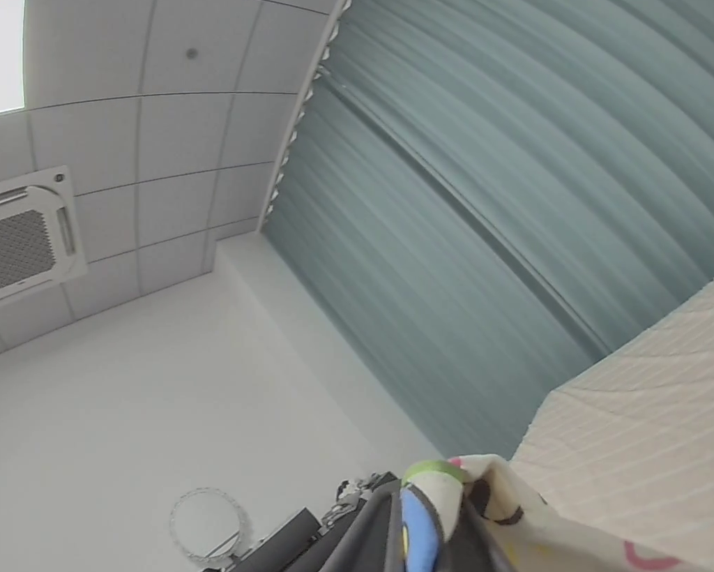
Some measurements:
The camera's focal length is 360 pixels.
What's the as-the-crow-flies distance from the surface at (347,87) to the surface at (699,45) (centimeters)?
196.0cm.

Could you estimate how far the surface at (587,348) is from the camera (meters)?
1.588m.

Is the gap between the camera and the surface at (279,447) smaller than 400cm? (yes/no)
Yes.

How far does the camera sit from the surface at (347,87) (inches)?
87.1in.

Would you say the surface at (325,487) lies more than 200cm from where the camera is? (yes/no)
Yes.

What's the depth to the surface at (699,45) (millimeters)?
868mm.

